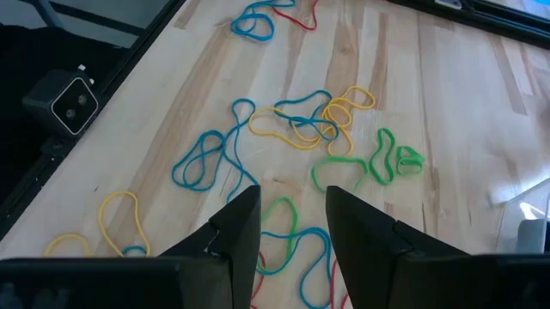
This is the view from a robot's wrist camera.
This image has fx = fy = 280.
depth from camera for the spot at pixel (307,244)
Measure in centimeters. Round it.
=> ~26 cm.
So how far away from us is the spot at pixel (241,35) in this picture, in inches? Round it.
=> ~16 in.
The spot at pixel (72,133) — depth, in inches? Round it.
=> ~10 in.
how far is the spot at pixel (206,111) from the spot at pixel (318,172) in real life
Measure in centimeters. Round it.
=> ~14 cm.
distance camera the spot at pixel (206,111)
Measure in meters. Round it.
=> ~0.32 m.
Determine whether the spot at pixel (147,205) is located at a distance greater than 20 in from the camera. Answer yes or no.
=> No.
